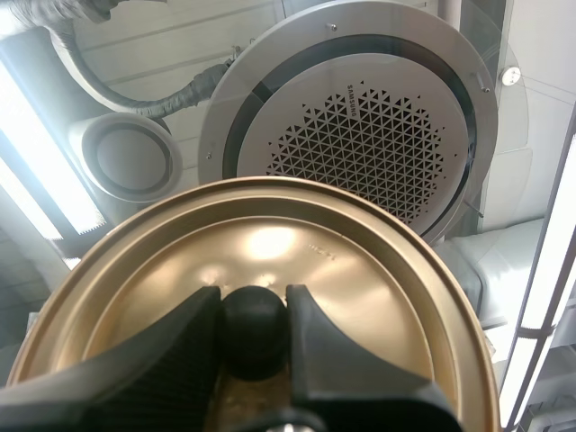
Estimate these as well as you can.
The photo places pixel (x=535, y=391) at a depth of 2443 millimeters.
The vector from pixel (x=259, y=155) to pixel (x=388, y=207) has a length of 461 millimeters.
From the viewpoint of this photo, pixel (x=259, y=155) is 1009 millimeters away.
